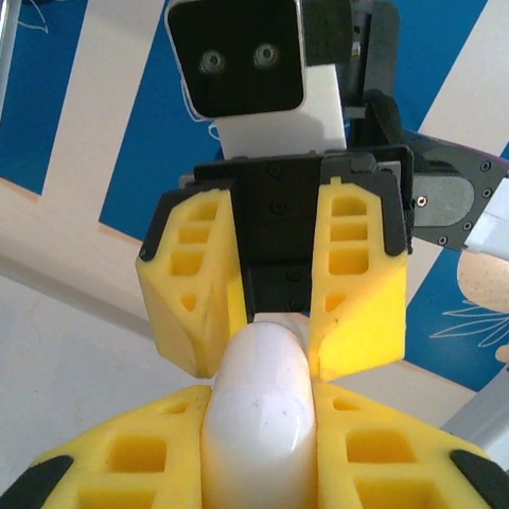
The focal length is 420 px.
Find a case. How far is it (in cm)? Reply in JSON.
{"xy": [261, 419], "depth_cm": 6.6}
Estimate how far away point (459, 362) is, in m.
0.715
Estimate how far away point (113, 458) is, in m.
0.067
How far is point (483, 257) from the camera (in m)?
0.654
